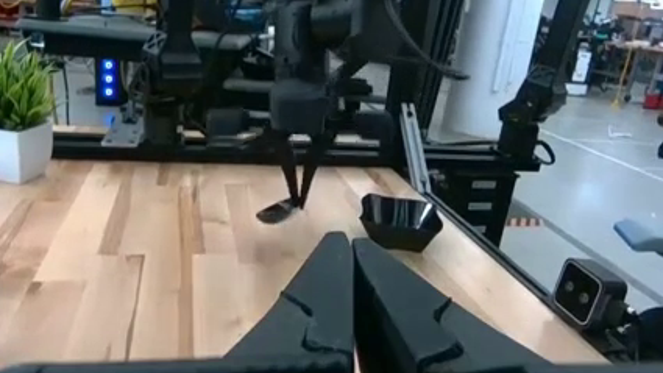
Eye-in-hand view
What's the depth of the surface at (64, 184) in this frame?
Roughly 61.3 centimeters.

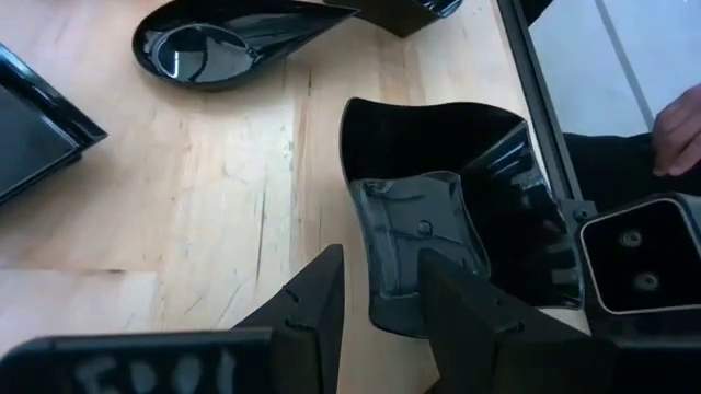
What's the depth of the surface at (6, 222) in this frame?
Roughly 11.5 centimeters.

